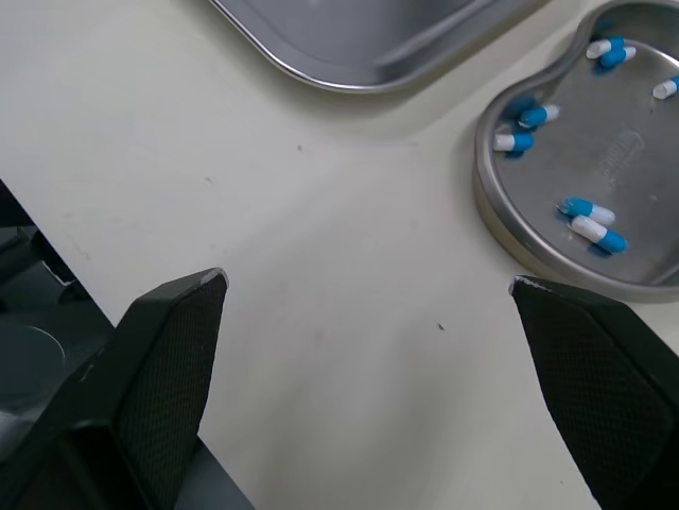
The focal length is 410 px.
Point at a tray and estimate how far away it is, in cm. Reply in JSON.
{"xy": [609, 153], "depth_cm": 19.6}
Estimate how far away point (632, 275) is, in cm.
17.4
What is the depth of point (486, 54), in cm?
21.0
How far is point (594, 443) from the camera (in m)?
0.07
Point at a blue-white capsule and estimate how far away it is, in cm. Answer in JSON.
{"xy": [605, 238], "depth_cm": 17.2}
